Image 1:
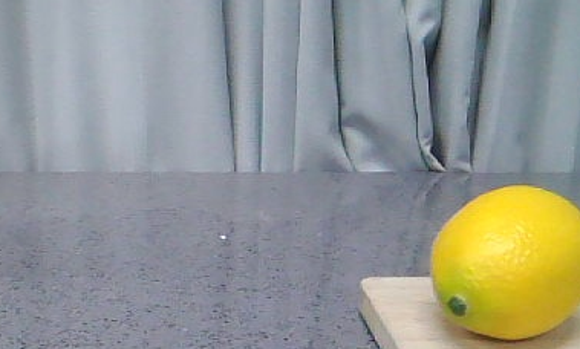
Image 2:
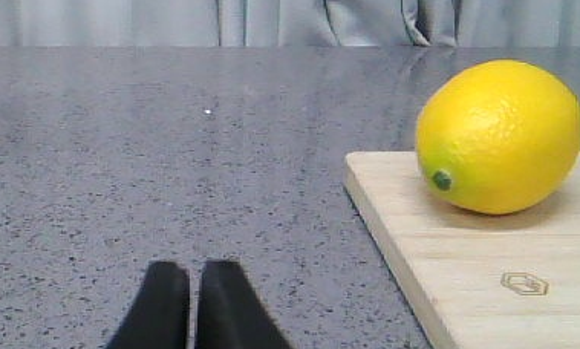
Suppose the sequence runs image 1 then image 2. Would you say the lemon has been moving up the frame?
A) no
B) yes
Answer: B)
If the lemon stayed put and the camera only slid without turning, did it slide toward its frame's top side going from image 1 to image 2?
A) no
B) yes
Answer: A)
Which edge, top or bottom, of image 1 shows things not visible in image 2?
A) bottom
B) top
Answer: B)
